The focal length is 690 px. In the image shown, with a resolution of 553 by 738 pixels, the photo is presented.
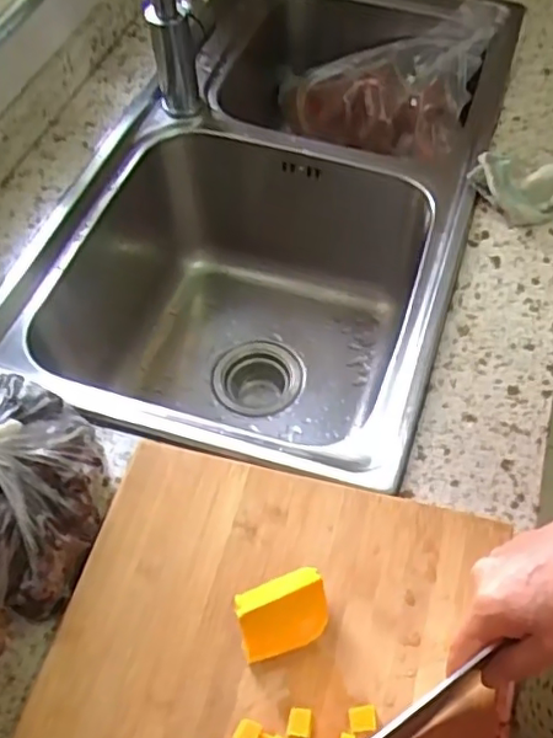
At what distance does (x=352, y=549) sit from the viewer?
484 millimetres

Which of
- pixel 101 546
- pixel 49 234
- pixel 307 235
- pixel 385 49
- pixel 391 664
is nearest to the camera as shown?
pixel 391 664

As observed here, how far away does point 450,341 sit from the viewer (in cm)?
62.5

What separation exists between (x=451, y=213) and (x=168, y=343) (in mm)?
386

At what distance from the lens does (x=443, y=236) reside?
0.707 m

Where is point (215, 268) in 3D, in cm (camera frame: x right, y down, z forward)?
(-7.8, -13.0, 92.5)

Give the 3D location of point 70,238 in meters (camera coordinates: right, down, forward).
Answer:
(-0.207, -0.131, 0.726)

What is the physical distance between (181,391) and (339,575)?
421 mm

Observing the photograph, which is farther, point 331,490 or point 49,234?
point 49,234

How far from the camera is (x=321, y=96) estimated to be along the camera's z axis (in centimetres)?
98.2

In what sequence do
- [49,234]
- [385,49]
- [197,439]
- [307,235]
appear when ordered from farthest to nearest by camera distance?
[385,49] > [307,235] > [49,234] > [197,439]

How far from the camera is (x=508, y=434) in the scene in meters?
0.566

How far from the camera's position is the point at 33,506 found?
483 millimetres

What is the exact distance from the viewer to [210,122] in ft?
2.662

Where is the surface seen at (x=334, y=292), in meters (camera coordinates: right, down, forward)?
(0.077, -0.099, 0.902)

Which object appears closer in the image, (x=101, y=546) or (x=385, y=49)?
(x=101, y=546)

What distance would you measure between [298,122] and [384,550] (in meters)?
0.719

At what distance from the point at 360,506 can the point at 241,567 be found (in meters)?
0.098

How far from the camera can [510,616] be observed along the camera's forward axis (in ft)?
1.160

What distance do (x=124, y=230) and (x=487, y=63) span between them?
0.507 meters

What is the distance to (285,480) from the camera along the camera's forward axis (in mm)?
524

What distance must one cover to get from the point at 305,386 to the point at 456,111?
40.1 cm

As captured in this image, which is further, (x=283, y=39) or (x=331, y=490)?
(x=283, y=39)
